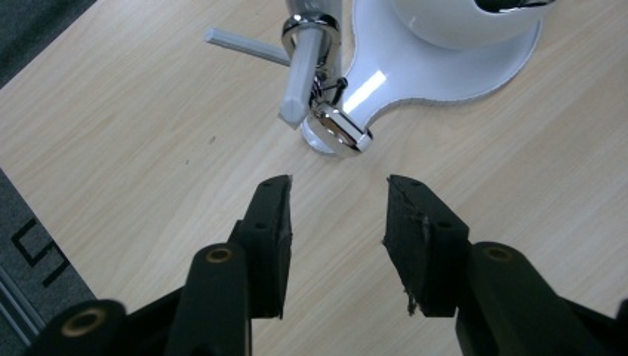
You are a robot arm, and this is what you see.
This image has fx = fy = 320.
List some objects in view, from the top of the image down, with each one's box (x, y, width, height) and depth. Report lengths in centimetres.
white round bowl: [390, 0, 165, 49], 23.7 cm
white plastic stand: [301, 0, 241, 154], 29.7 cm
gray plastic rod: [204, 28, 86, 39], 15.1 cm
gray plastic rod: [280, 28, 43, 101], 8.8 cm

